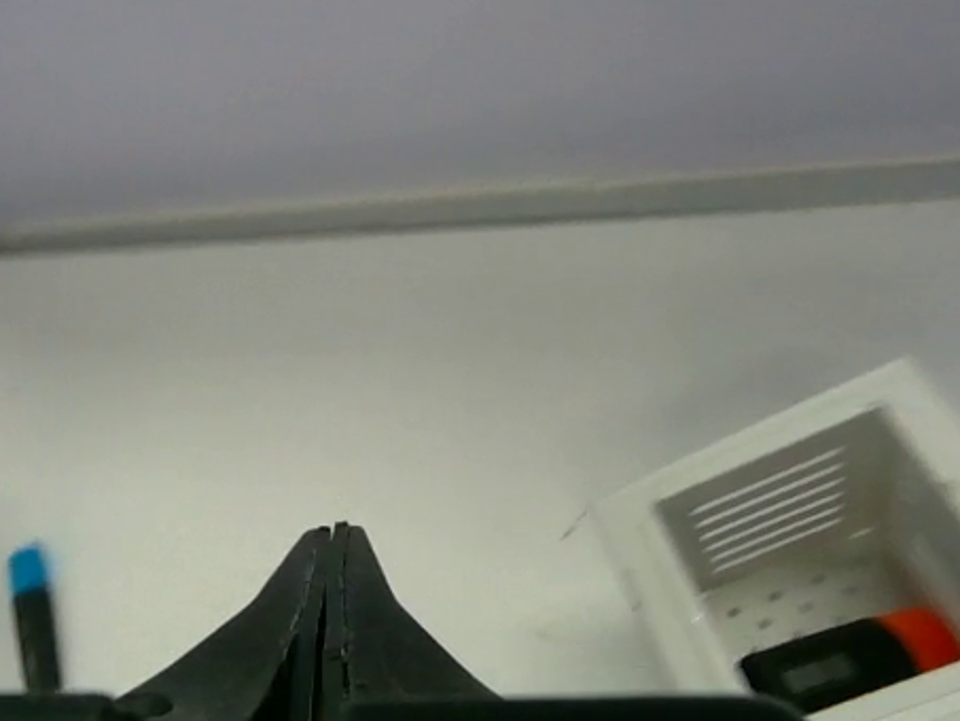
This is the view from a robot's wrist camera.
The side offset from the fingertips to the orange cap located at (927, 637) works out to 18.2 cm to the right.
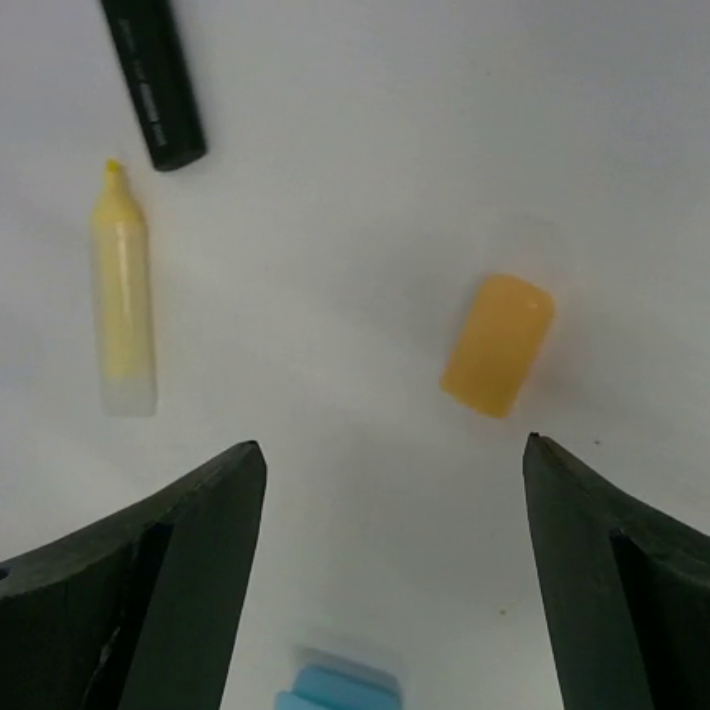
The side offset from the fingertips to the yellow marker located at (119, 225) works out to 11.1 cm to the left.
